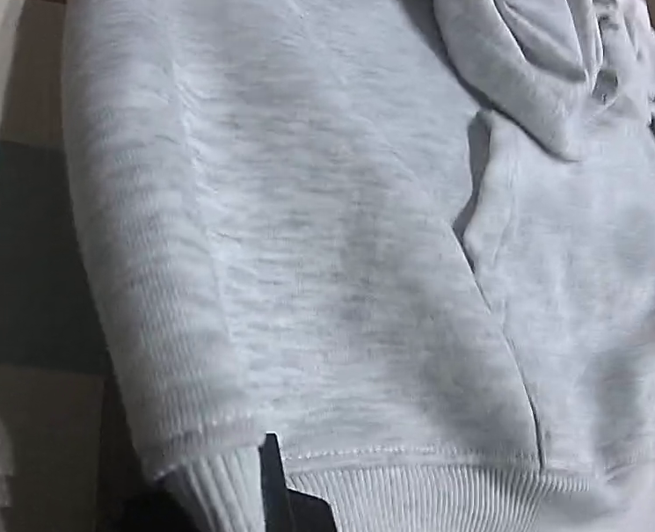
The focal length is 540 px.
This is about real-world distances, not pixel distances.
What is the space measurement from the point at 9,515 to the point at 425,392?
0.388 ft

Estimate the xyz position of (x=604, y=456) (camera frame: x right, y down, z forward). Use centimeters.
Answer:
(11.9, 7.4, 19.3)

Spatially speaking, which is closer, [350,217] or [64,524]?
[64,524]

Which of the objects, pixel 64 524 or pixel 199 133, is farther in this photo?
pixel 199 133

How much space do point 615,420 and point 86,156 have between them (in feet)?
0.731

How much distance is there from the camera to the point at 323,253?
15.8 cm

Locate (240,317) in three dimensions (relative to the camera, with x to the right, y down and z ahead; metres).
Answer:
(-0.023, 0.014, 0.142)

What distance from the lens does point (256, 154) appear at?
161 mm

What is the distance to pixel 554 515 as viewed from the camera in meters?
0.166

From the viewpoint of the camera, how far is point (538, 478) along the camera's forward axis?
6.29 inches

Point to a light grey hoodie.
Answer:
[357, 176]

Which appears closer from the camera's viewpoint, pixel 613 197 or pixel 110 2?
pixel 110 2

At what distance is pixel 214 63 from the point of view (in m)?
0.167

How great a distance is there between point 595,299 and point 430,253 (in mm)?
121

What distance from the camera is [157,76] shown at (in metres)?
0.120

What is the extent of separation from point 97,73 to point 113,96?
0.010 metres

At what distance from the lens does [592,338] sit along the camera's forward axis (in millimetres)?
225

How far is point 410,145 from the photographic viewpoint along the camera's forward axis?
8.33 inches
